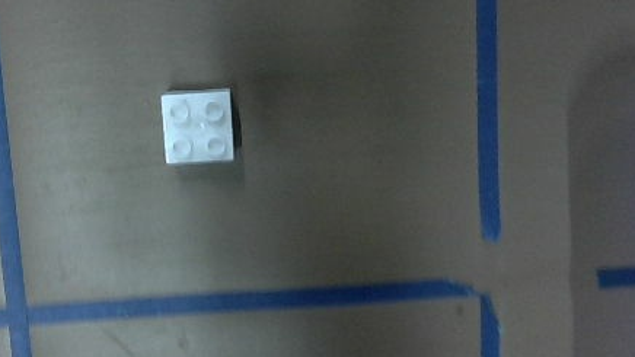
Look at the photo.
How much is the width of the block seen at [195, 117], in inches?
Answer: Around 1.2 inches.
